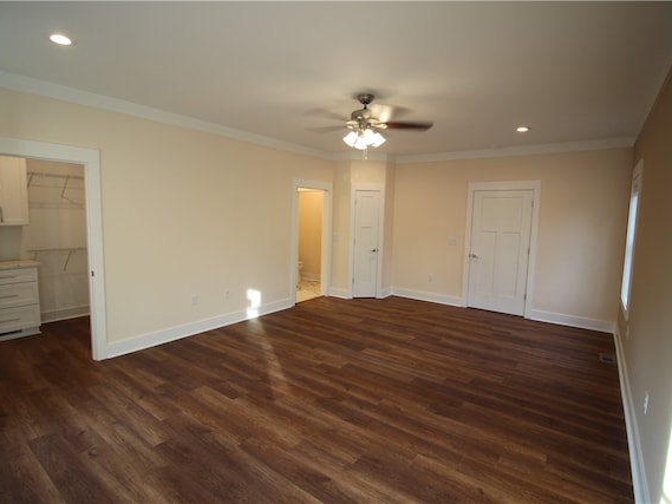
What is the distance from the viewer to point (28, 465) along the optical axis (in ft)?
7.19

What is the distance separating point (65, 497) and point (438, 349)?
355 cm

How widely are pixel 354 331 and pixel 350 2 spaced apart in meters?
3.82

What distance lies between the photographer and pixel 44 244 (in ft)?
15.9

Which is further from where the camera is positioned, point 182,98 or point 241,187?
point 241,187

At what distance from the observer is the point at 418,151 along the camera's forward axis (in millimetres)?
6102

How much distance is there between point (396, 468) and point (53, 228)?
537 cm

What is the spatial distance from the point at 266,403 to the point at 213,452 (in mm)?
658

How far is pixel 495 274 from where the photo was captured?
5890 mm

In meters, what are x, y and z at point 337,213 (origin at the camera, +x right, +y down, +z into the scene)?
(0.02, -0.72, 6.61)

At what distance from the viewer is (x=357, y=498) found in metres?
2.01

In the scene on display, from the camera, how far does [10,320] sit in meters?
4.27

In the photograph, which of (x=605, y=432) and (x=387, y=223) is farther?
(x=387, y=223)

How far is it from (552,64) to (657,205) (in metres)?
1.28

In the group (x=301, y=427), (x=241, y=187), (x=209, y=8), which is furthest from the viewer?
(x=241, y=187)

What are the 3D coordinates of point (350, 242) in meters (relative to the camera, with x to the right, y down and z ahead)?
(0.26, -0.17, 6.55)

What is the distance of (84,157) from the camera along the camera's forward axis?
135 inches

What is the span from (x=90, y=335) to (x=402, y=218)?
205 inches

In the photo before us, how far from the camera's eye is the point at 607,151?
4.87m

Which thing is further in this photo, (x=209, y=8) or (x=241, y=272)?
(x=241, y=272)

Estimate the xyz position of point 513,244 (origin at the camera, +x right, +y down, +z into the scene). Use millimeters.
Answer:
(2827, -113, 5712)

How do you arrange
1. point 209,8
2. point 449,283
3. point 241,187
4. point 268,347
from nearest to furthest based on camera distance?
point 209,8 → point 268,347 → point 241,187 → point 449,283

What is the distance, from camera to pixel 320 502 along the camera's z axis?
198 cm
